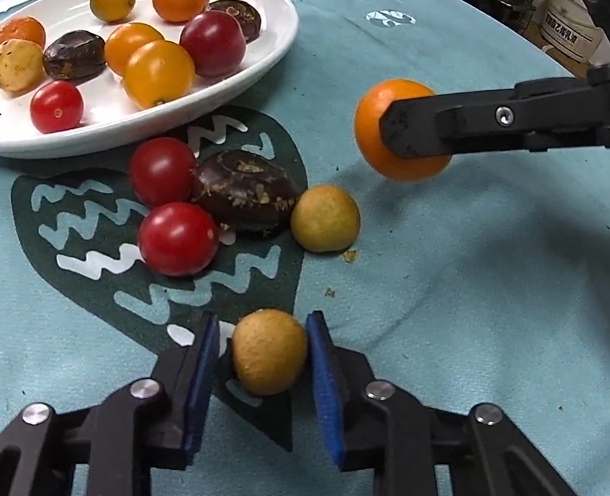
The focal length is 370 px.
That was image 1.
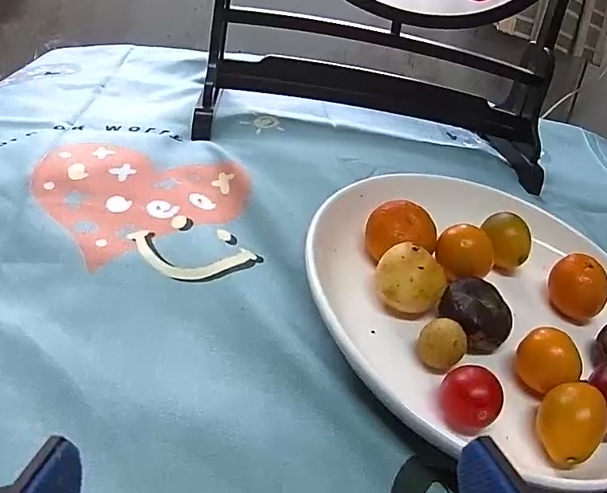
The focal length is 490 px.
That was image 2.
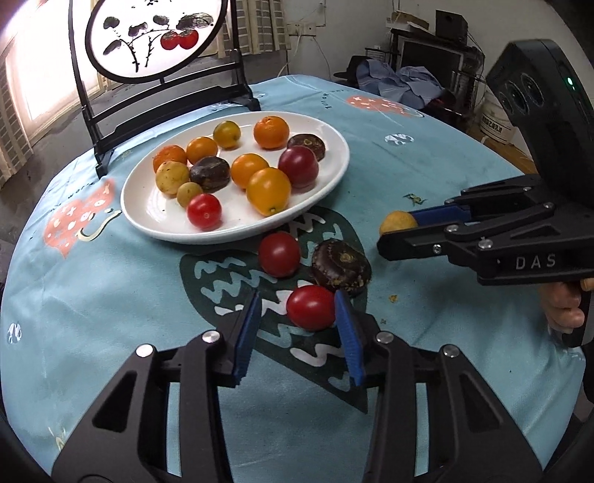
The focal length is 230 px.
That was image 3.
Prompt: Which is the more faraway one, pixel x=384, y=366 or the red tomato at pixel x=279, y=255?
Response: red tomato at pixel x=279, y=255

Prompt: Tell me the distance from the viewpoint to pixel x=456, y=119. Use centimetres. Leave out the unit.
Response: 78.4

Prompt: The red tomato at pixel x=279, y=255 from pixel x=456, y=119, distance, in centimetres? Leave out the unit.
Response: 114.8

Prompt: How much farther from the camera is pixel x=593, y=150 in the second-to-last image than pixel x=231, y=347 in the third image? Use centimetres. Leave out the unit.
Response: 55.8

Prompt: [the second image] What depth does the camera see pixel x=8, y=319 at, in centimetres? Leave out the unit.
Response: 21.2

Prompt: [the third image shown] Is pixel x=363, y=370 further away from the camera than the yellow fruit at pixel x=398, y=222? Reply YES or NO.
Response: NO

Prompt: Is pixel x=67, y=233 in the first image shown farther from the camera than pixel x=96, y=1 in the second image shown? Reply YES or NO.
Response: NO

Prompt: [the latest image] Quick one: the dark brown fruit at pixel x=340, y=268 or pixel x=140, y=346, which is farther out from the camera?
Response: dark brown fruit at pixel x=340, y=268

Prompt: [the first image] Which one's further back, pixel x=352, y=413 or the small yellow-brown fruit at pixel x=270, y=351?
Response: small yellow-brown fruit at pixel x=270, y=351

